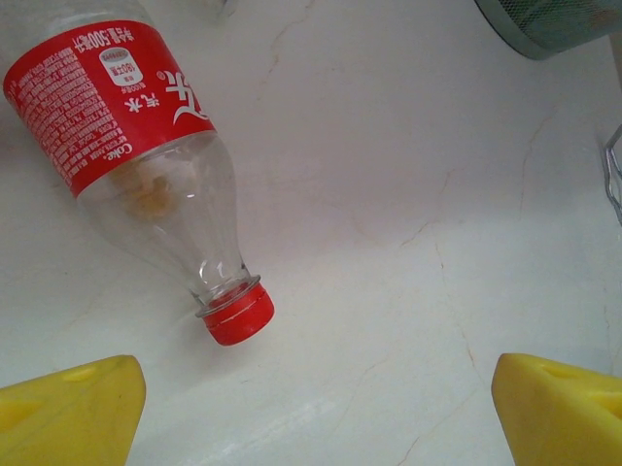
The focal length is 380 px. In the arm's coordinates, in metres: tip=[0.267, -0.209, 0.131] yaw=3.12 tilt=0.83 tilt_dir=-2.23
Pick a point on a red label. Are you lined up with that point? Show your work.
Red label: pixel (102, 94)
Where the gripper would land, going straight down: (191, 340)
Gap right in the image ≈ -0.051 m
Gap up in the image ≈ 0.086 m
Image right, in the arm's axes = (cos(yaw), sin(yaw)) = (cos(3.12), sin(3.12)) = (-1.000, 0.022)
Image up, in the arm's axes = (-sin(yaw), cos(yaw)) = (-0.022, -1.000)
Move = gap right × image right + gap up × image up = -0.051 × (-1.000, 0.022) + 0.086 × (-0.022, -1.000) = (0.049, -0.087) m
New position = tip + move = (0.267, -0.209) + (0.049, -0.087) = (0.316, -0.296) m
Length of the move = √(0.049² + (-0.087)²) = 0.100 m
Lined up (within 0.02 m)? 0.100 ≥ 0.02, so no
